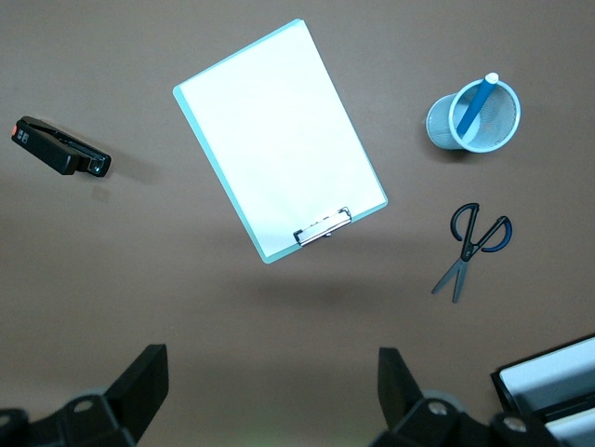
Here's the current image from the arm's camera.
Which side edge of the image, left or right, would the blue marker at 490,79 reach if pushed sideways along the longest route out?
left
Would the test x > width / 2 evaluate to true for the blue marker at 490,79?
yes
